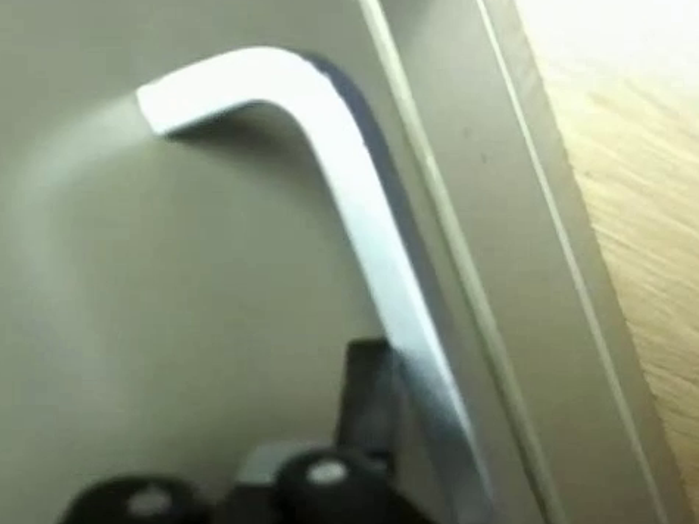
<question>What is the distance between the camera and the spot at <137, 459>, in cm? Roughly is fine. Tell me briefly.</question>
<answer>Maybe 14 centimeters.</answer>
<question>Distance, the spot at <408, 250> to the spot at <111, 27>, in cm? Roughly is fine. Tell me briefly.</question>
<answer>approx 6 centimeters</answer>
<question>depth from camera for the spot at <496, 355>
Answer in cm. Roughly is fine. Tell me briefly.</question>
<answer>26 centimeters from the camera.</answer>
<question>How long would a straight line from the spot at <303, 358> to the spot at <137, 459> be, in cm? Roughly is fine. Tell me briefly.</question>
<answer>Best guess: 4 centimeters.</answer>
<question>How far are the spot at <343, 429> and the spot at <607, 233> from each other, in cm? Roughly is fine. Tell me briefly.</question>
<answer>25 centimeters</answer>
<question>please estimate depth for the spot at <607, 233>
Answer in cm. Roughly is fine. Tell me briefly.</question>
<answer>37 centimeters or so.</answer>
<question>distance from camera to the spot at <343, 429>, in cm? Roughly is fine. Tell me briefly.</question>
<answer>About 13 centimeters from the camera.</answer>
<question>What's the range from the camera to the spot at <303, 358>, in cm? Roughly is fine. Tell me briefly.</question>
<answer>Close to 18 centimeters.</answer>
